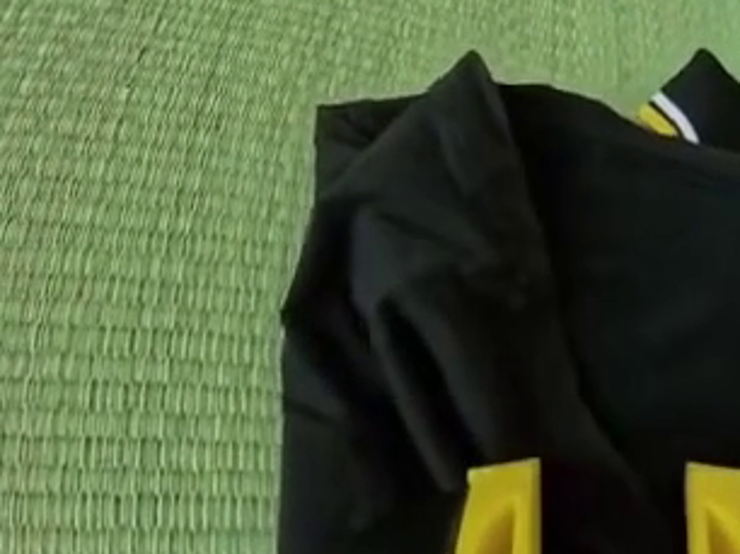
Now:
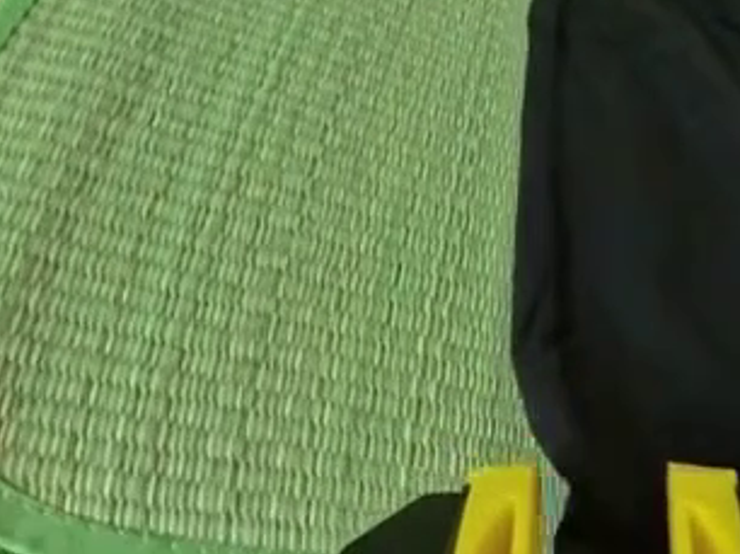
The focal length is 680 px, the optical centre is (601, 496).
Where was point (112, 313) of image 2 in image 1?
out of view
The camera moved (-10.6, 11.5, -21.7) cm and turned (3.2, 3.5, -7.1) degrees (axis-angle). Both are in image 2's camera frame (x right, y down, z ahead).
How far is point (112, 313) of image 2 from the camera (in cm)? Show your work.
Same point in image 1: out of view, so can't triangulate
Depth by eye ≈ 20.7 cm
